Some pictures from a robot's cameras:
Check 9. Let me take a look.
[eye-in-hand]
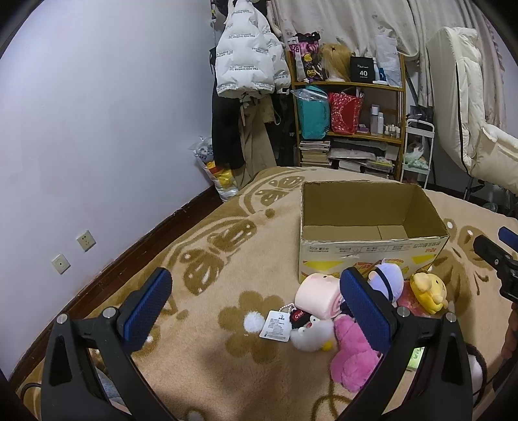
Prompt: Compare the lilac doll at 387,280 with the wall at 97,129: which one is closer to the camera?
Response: lilac doll

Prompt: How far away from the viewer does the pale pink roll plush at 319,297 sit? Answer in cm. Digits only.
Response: 22.1

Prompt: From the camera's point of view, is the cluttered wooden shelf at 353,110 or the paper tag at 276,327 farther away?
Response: cluttered wooden shelf

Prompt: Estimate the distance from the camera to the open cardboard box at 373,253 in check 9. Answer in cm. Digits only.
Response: 23.3

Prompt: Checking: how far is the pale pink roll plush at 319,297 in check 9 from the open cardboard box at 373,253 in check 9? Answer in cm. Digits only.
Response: 9.4

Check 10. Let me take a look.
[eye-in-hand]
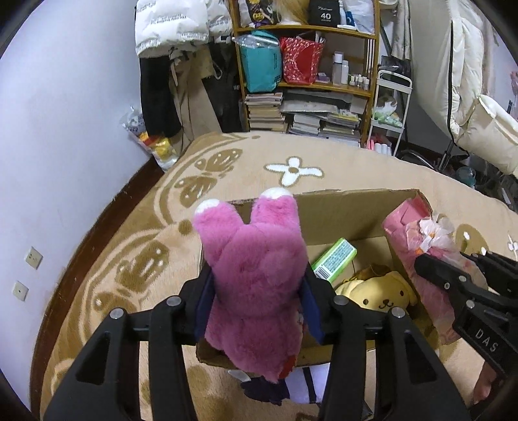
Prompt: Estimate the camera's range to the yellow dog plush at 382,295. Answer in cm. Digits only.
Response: 17.4

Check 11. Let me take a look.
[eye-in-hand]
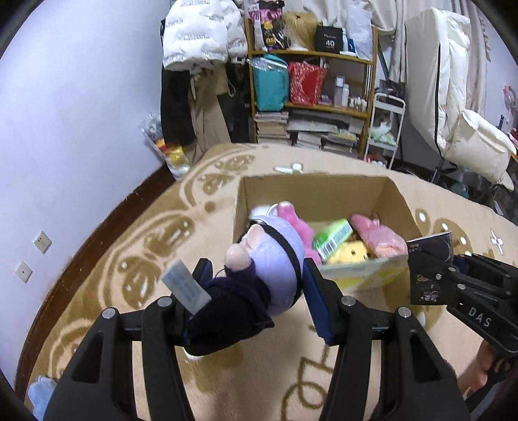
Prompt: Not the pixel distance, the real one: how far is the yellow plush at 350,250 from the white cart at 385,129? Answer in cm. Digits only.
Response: 103.7

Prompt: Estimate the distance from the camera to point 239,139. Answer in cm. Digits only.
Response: 123.2

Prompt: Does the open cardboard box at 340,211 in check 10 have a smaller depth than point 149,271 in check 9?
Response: Yes.

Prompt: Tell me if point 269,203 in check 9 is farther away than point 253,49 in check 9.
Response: No.

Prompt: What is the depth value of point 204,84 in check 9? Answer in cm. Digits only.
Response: 114.1

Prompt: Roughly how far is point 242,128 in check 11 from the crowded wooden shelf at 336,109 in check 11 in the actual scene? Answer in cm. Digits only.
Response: 59.0

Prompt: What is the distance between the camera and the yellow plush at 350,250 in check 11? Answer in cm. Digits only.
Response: 26.6

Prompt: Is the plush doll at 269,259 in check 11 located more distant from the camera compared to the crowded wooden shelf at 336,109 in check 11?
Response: No.

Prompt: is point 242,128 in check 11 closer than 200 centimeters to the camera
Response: Yes.

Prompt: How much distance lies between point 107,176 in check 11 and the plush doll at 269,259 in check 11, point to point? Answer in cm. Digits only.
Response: 115.5

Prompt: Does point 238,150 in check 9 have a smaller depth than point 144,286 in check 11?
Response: No.

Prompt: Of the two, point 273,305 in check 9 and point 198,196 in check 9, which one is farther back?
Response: point 198,196 in check 9

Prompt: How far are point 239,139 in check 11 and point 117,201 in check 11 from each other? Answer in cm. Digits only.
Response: 86.0

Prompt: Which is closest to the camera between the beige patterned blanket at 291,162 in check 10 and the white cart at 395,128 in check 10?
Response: beige patterned blanket

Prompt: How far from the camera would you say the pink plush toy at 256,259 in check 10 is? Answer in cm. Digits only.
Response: 9.0

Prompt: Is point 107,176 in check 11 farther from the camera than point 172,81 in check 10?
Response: Yes.

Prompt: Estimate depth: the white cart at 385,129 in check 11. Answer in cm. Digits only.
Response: 91.2

